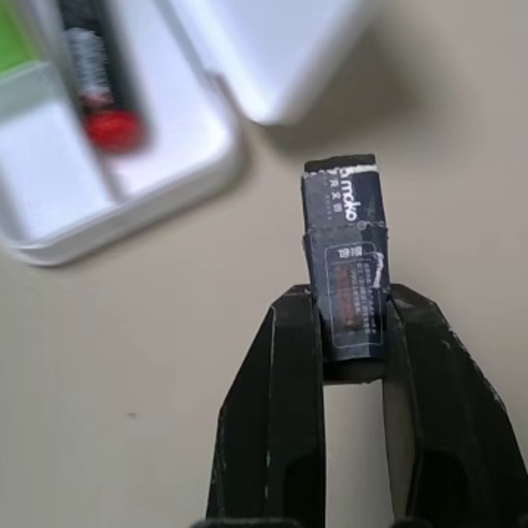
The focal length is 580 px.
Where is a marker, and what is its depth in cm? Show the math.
Pixel: (113, 125)
Opposite edges: (67, 39), (111, 26)
Span in pixels = √((111 - 67)² + (39 - 26)²) = 46 px
Real span ≈ 1.6 cm
Distance = focal length · real span / span in pixels = 580 · 1.6 / 46 = 20.2 cm
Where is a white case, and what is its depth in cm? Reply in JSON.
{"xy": [255, 3], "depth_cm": 18.5}
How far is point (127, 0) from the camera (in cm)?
21.4
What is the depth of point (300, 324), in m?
0.101
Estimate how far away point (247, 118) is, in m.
0.212
